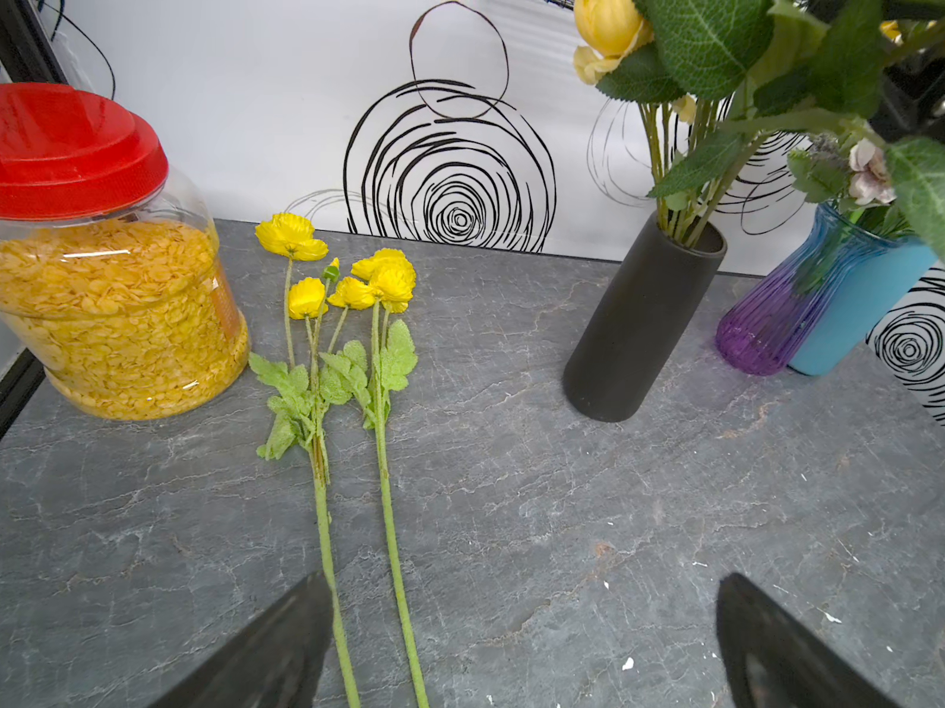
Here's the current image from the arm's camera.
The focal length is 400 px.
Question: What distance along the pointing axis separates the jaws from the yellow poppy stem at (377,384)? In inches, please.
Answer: about 10.7 in

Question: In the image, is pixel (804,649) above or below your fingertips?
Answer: below

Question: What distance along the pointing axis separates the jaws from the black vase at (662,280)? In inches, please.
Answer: about 10.5 in

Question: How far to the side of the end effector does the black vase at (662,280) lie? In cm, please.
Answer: right: 11.6 cm

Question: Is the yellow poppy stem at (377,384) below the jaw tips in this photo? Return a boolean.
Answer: false

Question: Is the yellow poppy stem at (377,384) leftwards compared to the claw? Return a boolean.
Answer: true

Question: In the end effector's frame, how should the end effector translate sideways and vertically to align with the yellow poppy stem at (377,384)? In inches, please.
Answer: left: 5.6 in, then down: 4.1 in

